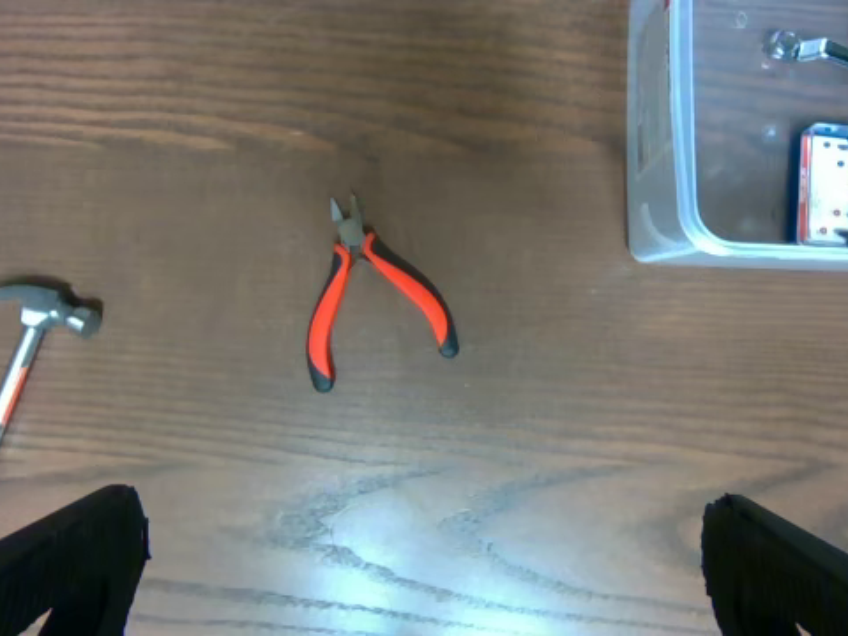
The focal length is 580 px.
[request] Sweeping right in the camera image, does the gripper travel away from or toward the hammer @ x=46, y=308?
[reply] away from
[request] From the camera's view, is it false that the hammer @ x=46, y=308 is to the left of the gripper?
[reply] no
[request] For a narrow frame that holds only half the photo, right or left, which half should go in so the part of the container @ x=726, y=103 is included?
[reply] right
